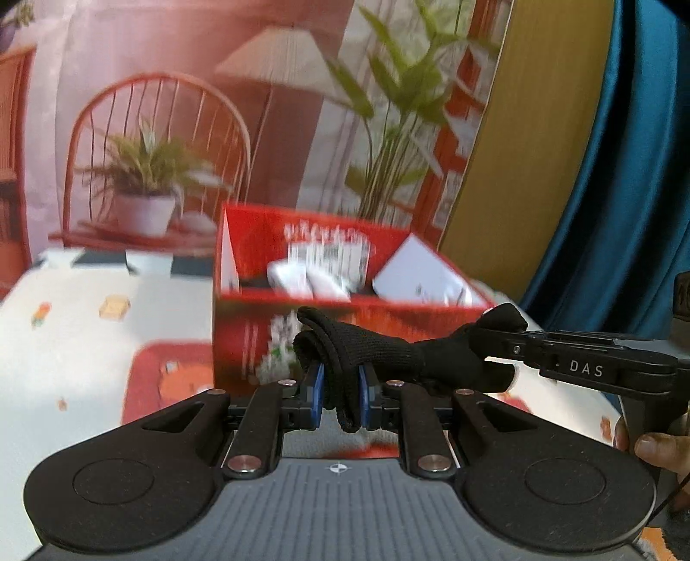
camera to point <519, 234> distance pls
That's 74.5 centimeters.

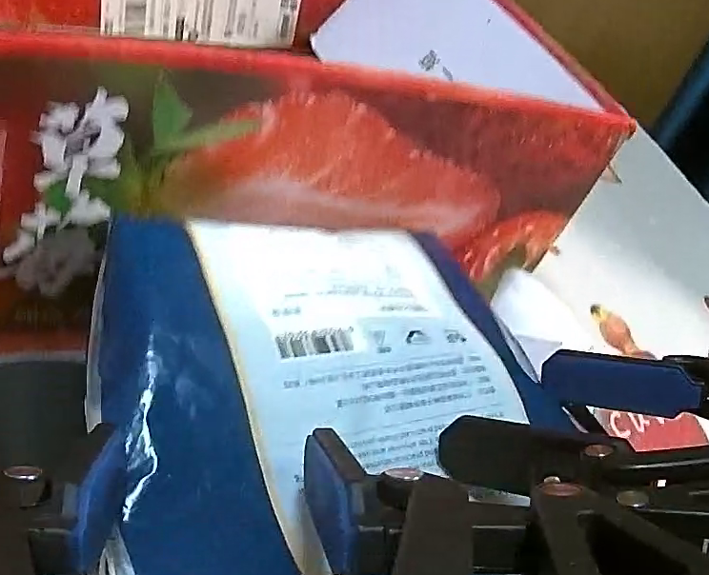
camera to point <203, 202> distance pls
That's 23.8 centimeters.

